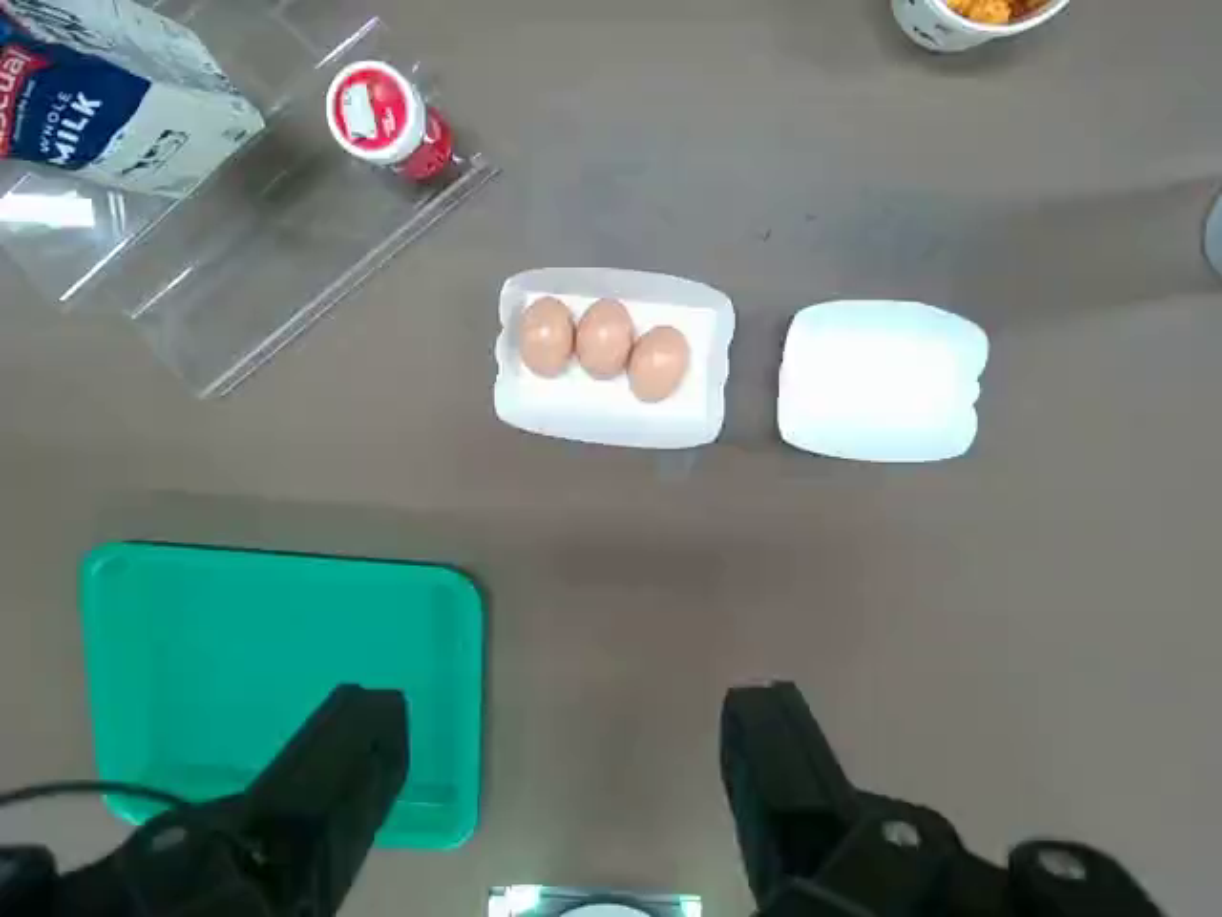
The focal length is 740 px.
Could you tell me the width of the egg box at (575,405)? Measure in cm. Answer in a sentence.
The real-world width of the egg box at (575,405) is close to 17.2 centimeters.
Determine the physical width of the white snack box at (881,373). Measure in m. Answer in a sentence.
The white snack box at (881,373) is approximately 0.144 meters in width.
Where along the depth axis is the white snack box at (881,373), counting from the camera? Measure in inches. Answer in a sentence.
The white snack box at (881,373) has a depth from the camera of 21.2 inches.
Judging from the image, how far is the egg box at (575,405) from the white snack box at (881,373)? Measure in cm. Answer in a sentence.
The real-world distance between the egg box at (575,405) and the white snack box at (881,373) is approximately 22.6 centimeters.
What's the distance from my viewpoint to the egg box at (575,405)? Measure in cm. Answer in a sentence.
The egg box at (575,405) is at a depth of 55.9 centimeters.
